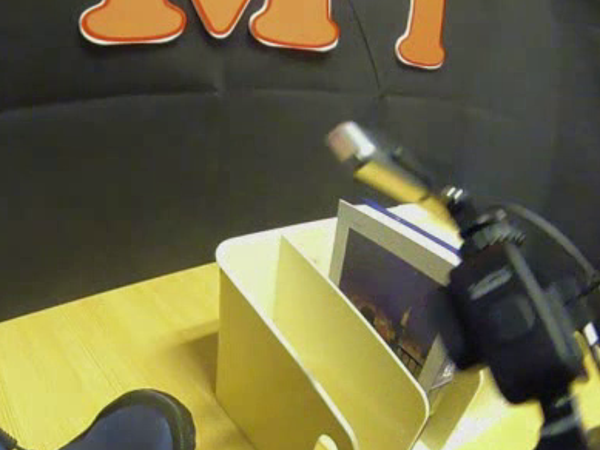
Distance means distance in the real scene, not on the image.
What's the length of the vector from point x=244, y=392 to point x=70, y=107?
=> About 38.3 centimeters, straight-line.
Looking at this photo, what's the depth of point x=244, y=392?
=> Its depth is about 45.4 centimeters.
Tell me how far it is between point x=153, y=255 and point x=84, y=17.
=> They're about 37.8 centimeters apart.
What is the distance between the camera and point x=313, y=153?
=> The camera is 75.8 centimeters from point x=313, y=153.
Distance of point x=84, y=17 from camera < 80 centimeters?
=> Yes.
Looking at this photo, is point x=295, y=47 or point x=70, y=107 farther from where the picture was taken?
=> I'd go with point x=295, y=47.
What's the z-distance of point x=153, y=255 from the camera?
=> Estimated at 66.6 centimeters.
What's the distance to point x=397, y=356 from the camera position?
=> Estimated at 44.7 centimeters.
